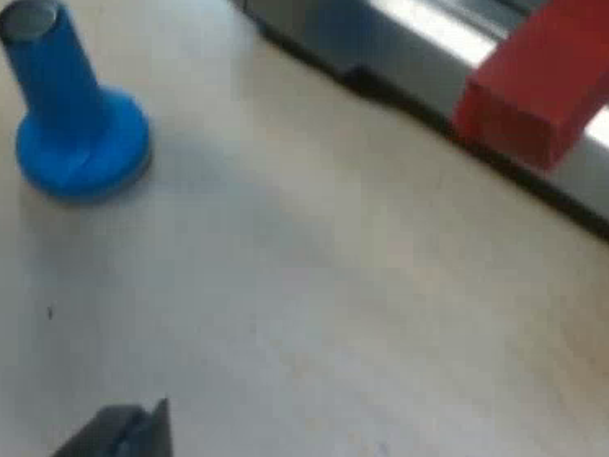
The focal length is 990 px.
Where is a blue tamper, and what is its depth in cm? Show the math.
Pixel: (84, 137)
Endpoints: (59, 2), (91, 197)
Size in pixels = √((91 - 59)² + (197 - 2)²) = 198 px
Real size ≈ 7.3 cm
Depth = focal length × real size / size in pixels = 990 × 7.3 / 198 = 36.5 cm
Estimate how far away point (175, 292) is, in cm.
35.8
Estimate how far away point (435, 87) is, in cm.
36.4
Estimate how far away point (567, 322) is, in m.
0.344
